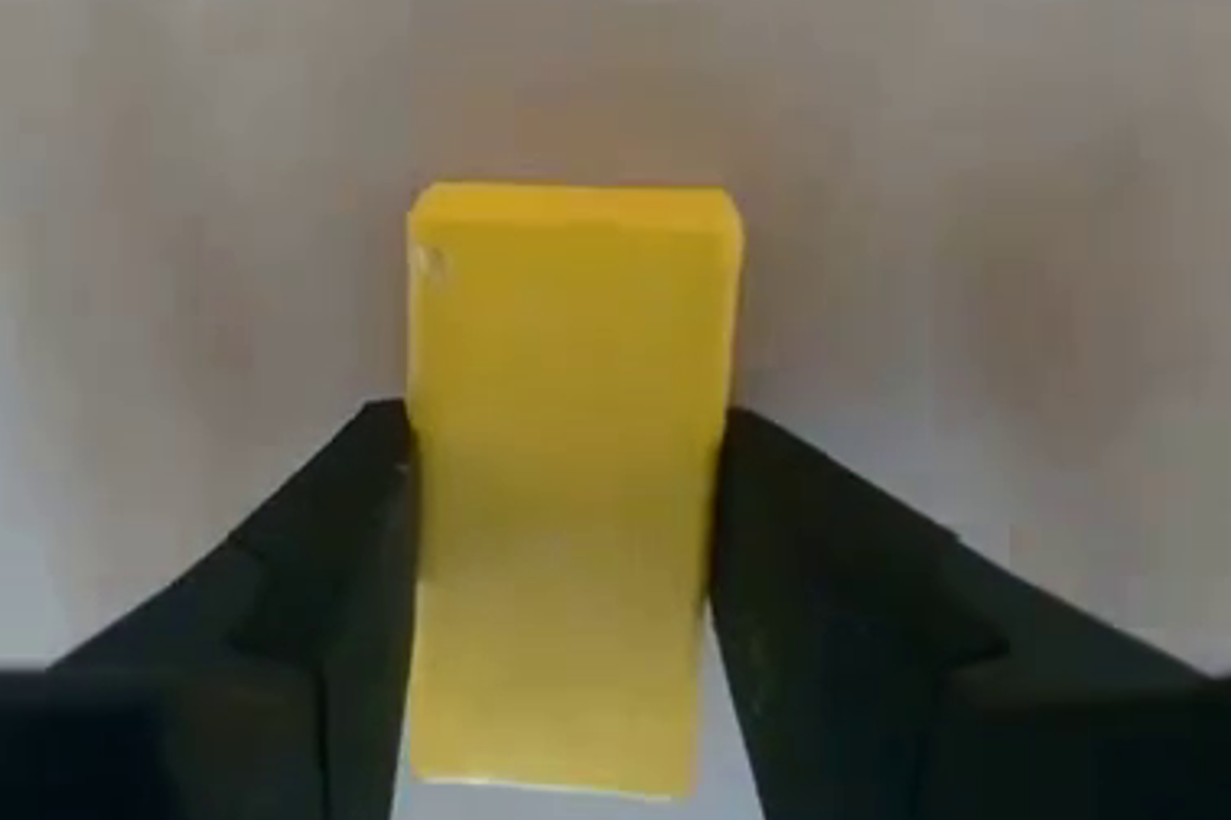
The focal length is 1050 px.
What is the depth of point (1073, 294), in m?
0.105
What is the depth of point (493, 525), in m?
0.099
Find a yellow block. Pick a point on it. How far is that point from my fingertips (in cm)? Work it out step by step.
Where the fingertips would meet: pixel (567, 453), depth ≈ 10.9 cm
Yellow block: pixel (574, 278), depth ≈ 9.3 cm
Forward = object depth - fingertip depth = 9.3 - 10.9 = -1.6 cm
Right of the fingertips ≈ -0.1 cm
Down from the fingertips ≈ -1.8 cm
Distance = √(forward² + right² + down²) = √((-1.6)² + (-0.1)² + (-1.8)²) = 2.4 cm
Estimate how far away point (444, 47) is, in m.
0.104
